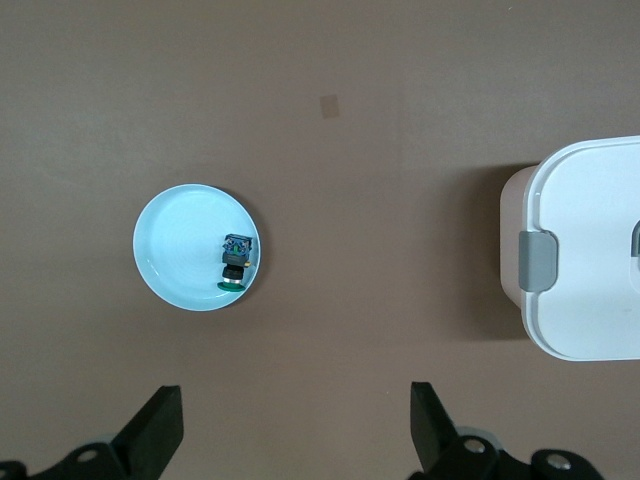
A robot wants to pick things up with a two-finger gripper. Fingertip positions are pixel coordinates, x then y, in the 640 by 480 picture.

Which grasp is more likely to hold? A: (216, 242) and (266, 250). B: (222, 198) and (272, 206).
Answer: A

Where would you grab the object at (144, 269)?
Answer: [[224, 233], [257, 285]]

